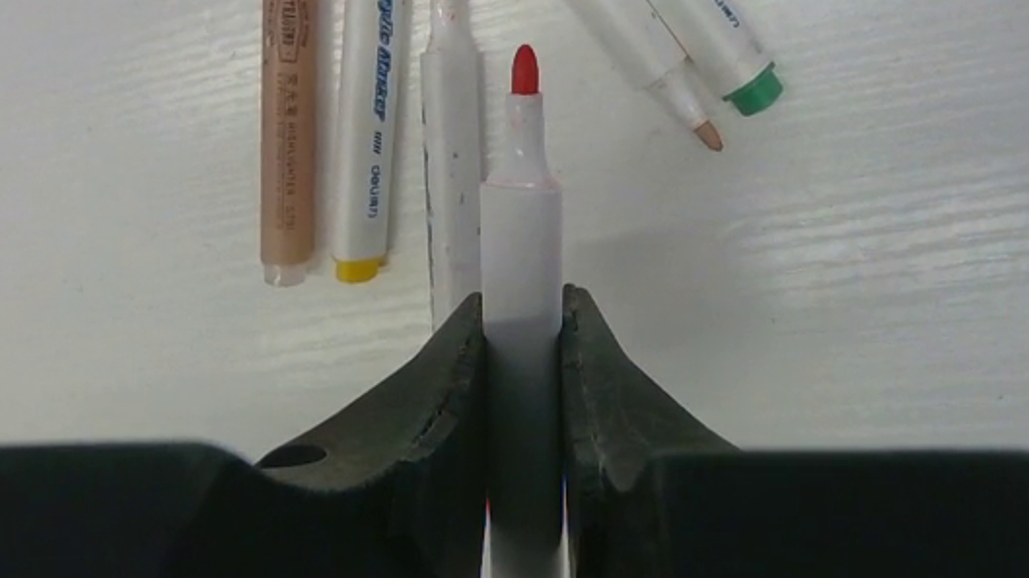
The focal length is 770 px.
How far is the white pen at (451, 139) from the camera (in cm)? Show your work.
Actual size ≈ 1.2 cm
Edge pixels: (425, 140), (479, 138)
Size in pixels = √((479 − 425)² + (140 − 138)²) = 54 px
Depth = focal length × actual size ÷ size in pixels = 770 × 1.2 ÷ 54 = 17.1 cm
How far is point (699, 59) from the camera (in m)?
0.158
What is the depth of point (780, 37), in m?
0.162
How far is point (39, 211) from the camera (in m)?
0.198
